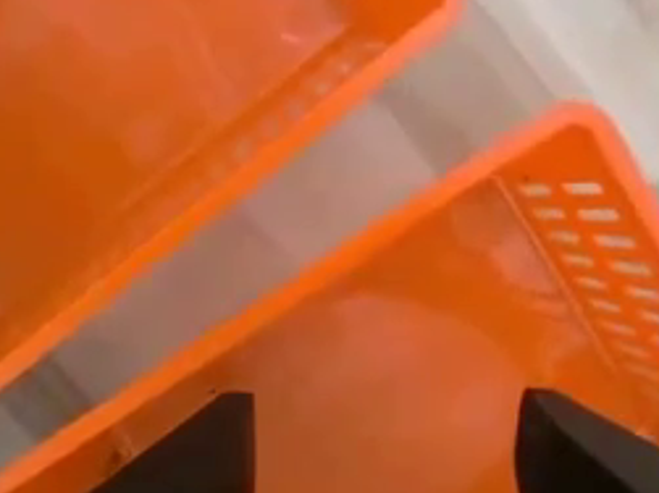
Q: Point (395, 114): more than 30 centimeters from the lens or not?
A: No.
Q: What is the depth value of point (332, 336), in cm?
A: It's about 23.0 centimeters away.
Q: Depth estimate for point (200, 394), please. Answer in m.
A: 0.231 meters from the camera.
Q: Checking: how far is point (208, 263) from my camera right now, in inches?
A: The camera is 8.9 inches from point (208, 263).
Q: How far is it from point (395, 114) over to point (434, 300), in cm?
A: Looks like 5.0 centimeters.
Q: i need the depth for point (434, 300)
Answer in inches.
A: About 9.1 inches from the camera.
